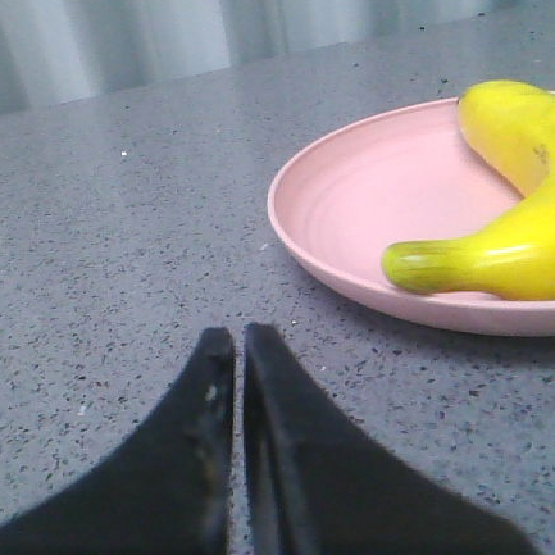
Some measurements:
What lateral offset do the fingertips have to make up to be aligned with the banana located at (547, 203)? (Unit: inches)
Should be 4 in to the right.
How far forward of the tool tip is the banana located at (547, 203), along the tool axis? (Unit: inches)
I'd say 4 in.
